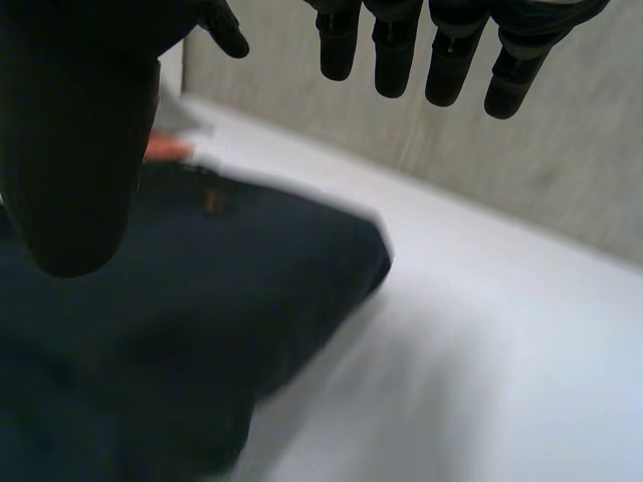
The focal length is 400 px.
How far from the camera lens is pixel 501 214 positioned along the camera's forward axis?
0.581 m

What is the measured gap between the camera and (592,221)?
514mm

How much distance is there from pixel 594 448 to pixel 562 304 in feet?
0.566

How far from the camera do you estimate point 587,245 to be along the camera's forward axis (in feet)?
1.725

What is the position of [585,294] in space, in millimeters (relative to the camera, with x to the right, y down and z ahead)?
(271, 58, 397)

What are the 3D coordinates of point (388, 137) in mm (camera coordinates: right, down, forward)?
(116, -167, 656)

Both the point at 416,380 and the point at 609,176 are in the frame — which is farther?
the point at 609,176

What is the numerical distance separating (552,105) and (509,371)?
0.395 metres

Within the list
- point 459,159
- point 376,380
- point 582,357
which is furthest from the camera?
point 459,159

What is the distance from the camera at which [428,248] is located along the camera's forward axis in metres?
0.418

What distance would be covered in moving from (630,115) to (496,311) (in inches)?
12.95

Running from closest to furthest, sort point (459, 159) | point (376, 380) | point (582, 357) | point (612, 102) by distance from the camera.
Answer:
point (376, 380) < point (582, 357) < point (612, 102) < point (459, 159)

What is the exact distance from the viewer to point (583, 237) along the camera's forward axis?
1.724ft

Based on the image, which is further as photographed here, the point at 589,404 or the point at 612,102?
the point at 612,102

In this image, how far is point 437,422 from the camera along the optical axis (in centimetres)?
21.8

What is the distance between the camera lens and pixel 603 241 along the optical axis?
1.682 ft

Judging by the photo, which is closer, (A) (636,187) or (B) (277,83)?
(A) (636,187)

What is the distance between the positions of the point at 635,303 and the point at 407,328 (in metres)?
0.289

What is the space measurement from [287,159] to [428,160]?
22.2 cm

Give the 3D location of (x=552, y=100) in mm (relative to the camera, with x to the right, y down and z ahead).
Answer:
(302, -177, 506)

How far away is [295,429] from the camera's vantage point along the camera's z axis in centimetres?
19.7

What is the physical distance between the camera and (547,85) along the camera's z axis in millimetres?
505

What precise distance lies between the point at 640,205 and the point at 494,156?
182 mm
